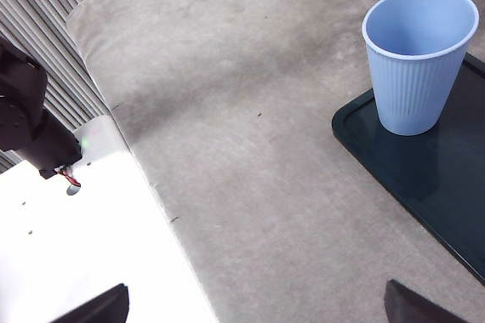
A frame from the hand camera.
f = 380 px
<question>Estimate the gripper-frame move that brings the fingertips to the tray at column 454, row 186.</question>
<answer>right by 17.3 cm, down by 3.8 cm, forward by 21.6 cm</answer>
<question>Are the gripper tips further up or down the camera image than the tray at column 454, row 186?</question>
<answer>down</answer>
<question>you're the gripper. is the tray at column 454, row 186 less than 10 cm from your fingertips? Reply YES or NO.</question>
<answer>NO</answer>
